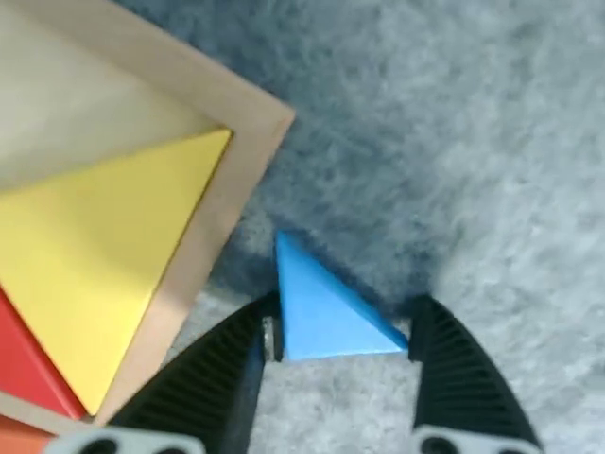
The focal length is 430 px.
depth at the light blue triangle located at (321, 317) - 11 cm
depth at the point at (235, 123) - 9 cm
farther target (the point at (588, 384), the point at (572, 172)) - The point at (588, 384)
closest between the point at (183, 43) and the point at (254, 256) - The point at (183, 43)
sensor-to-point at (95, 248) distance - 10 cm
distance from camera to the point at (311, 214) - 11 cm
